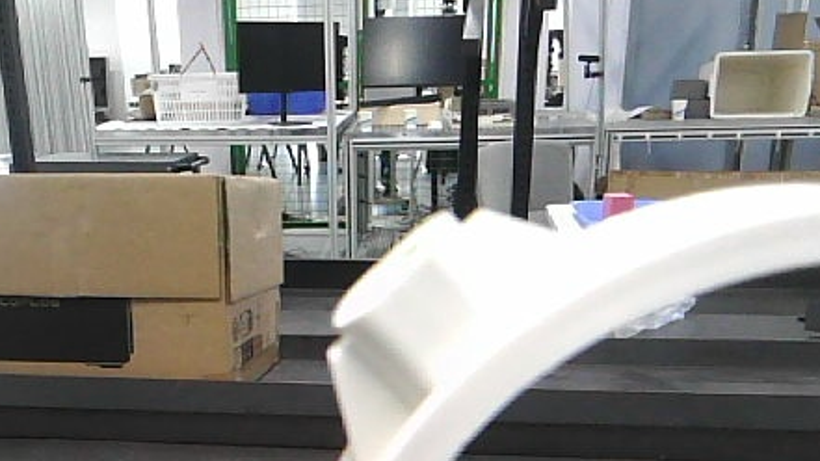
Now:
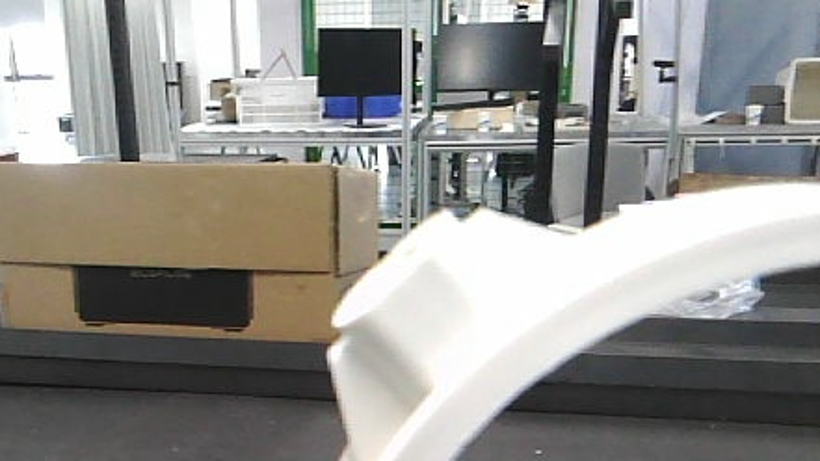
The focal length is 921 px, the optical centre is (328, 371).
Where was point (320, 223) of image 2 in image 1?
[206, 243]
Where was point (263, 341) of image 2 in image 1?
[146, 379]
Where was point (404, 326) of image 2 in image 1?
moved
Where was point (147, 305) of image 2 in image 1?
[11, 339]
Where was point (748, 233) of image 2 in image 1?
on the gripper
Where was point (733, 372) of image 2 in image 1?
[672, 407]
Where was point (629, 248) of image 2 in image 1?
on the gripper
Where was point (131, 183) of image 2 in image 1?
out of view
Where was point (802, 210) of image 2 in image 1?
on the gripper
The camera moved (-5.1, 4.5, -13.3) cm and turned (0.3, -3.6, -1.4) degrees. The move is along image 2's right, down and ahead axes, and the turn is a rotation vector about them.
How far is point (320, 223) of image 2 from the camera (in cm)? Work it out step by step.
In image 1: (206, 243)
Lens distortion: small
With the camera's turn undone = (206, 243) rotated by (-0.3, 3.6, 1.4) degrees = (268, 246)
Shift in x = 268 − 320 = -52 px
Pixels from centre = 268 − 328 = -60 px
Depth = (focal length × move right − pixels from centre × move ahead) ÷ shift = (921 × (-5.1) − (-60) × (-13.3)) ÷ (-52) = (-4697.1 − 798) ÷ (-52) = -5495.1 ÷ (-52) = 105.7 cm
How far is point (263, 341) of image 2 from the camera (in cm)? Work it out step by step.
In image 1: (146, 379)
Lens distortion: small
With the camera's turn undone = (146, 379) rotated by (-0.3, 3.6, 1.4) degrees = (205, 380)
Shift in x = 205 − 263 = -58 px
Pixels from centre = 205 − 328 = -123 px
Depth = (focal length × move right − pixels from centre × move ahead) ÷ shift = (921 × (-5.1) − (-123) × (-13.3)) ÷ (-58) = (-4697.1 − 1635.9) ÷ (-58) = -6333 ÷ (-58) = 109.2 cm
